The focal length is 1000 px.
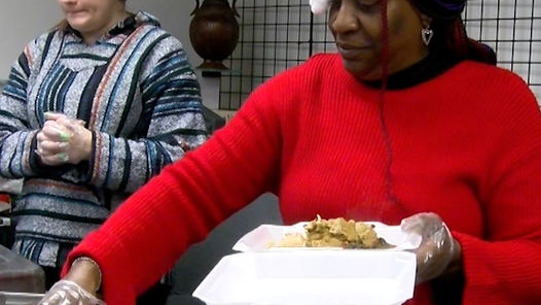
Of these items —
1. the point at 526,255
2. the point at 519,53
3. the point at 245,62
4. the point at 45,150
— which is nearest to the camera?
the point at 526,255

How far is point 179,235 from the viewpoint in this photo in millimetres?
1265

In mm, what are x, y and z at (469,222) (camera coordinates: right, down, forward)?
(235, 82, 1175)

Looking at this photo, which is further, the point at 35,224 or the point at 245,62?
the point at 245,62

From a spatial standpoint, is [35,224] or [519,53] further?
[519,53]

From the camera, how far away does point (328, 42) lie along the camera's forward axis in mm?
3808

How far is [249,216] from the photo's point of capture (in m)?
2.71

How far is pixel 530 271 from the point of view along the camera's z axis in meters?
1.08

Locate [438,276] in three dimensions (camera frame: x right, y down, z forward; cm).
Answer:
(17, 13, 102)

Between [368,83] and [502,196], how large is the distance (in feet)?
0.74

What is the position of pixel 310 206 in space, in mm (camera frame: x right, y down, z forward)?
(50, 68, 1246)

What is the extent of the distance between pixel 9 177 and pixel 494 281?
3.75 feet

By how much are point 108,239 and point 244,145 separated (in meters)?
0.23

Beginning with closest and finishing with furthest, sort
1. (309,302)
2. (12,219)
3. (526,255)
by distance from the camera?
(309,302), (526,255), (12,219)

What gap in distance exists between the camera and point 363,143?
123cm

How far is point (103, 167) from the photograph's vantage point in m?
1.78

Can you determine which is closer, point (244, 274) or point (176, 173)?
point (244, 274)

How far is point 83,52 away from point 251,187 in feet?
2.45

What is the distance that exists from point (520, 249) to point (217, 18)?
2.70 metres

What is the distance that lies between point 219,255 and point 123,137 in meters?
0.78

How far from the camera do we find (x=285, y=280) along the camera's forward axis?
944 mm

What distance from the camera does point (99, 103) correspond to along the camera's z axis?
190 centimetres

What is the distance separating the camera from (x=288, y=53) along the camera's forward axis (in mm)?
3930
